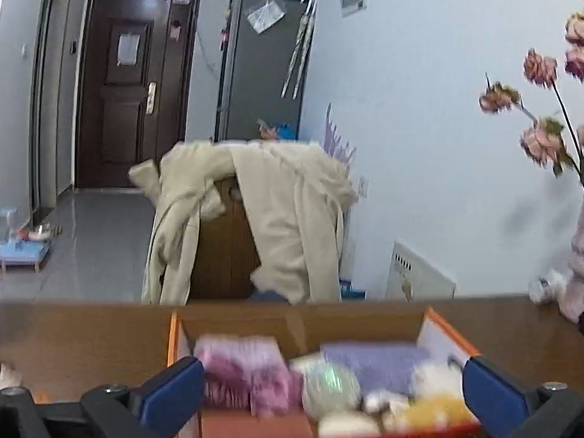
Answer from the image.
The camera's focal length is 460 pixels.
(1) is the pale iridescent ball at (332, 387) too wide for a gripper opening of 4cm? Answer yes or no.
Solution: yes
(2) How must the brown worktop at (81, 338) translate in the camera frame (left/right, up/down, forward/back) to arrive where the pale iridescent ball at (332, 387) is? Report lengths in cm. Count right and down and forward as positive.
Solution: 33.3, 1.6, -10.2
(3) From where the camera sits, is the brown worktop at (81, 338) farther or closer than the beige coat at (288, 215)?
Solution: closer
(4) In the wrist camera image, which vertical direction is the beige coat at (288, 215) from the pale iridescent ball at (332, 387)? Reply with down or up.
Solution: up
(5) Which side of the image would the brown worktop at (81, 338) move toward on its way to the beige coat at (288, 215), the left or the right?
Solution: right
